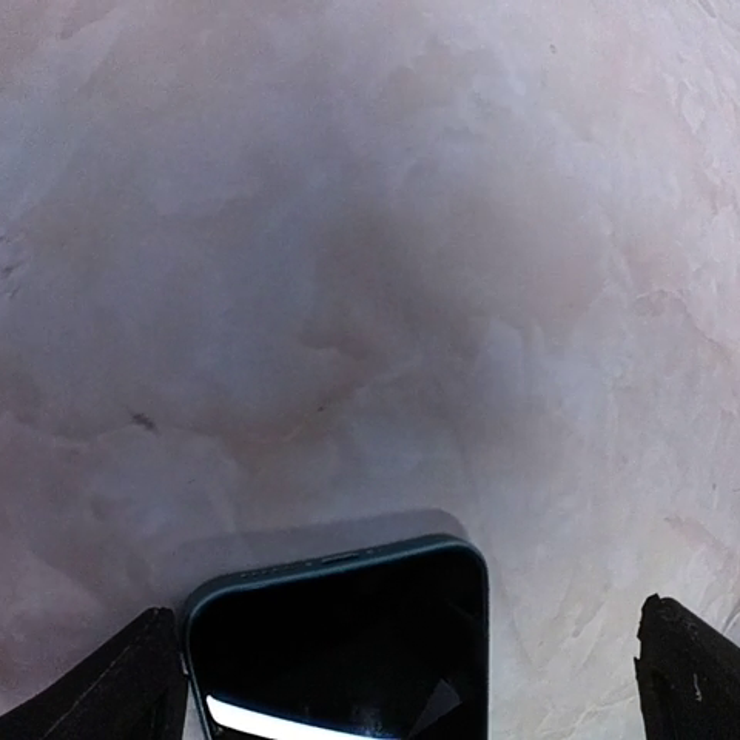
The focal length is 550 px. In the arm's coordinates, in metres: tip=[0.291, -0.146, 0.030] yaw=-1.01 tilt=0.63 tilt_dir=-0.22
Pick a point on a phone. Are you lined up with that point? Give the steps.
Phone: pixel (361, 643)
Going straight down, the gripper lands at: (371, 606)
Gap right in the image ≈ -0.003 m
Gap up in the image ≈ -0.010 m
Image right, in the arm's axes = (cos(yaw), sin(yaw)) = (cos(-1.01), sin(-1.01)) = (0.532, -0.847)
Image up, in the arm's axes = (-sin(yaw), cos(yaw)) = (0.847, 0.532)
Move = gap right × image right + gap up × image up = -0.003 × (0.532, -0.847) + (-0.010) × (0.847, 0.532) = (-0.010, -0.003) m
New position = tip + move = (0.291, -0.146) + (-0.010, -0.003) = (0.281, -0.149) m
Length of the move = √((-0.010)² + (-0.003)²) = 0.010 m
Lined up (within 0.02 m)? 0.010 < 0.02, so yes
